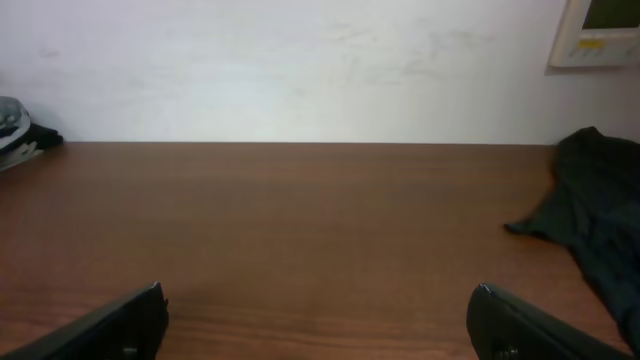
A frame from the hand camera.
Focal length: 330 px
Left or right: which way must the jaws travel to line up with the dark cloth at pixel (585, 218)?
Right.
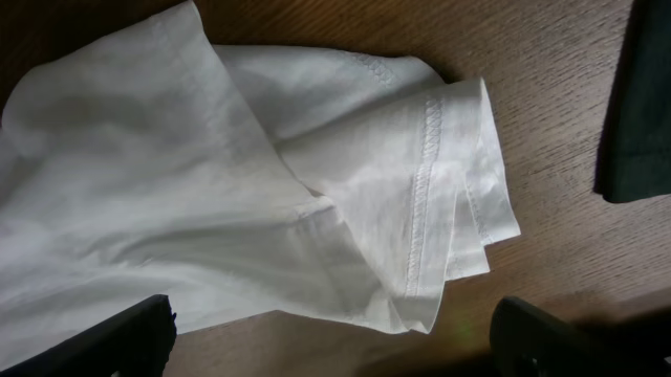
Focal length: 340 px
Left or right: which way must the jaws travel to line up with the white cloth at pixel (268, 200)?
Left.
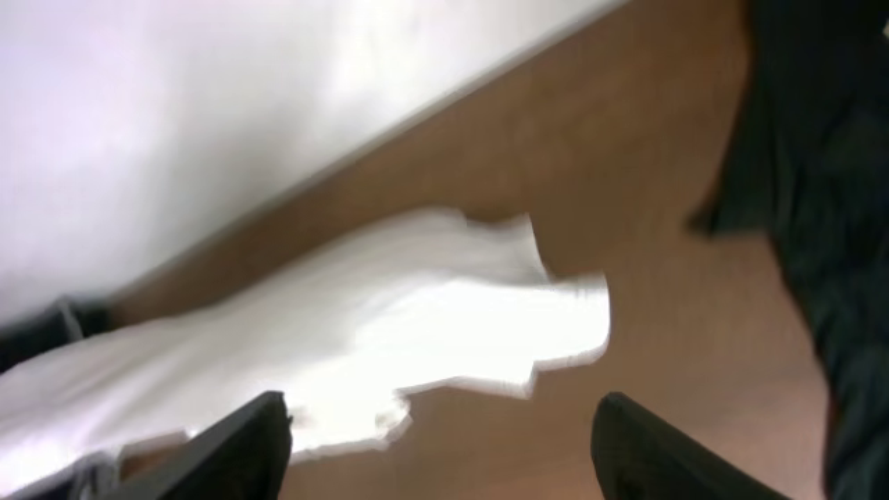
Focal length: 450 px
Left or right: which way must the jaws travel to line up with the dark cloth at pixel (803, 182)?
Right.
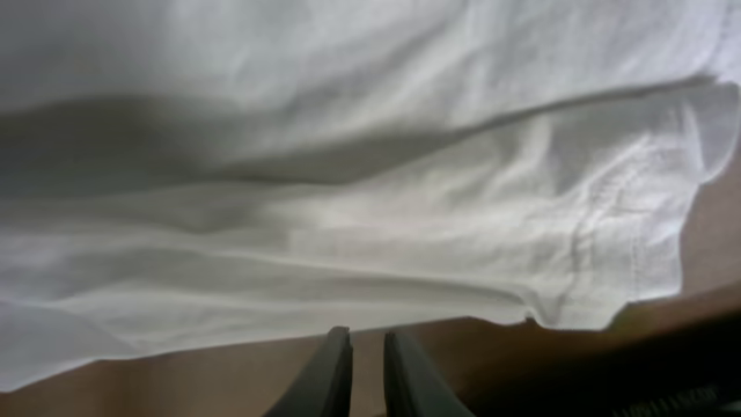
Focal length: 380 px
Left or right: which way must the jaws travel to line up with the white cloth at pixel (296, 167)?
Left.
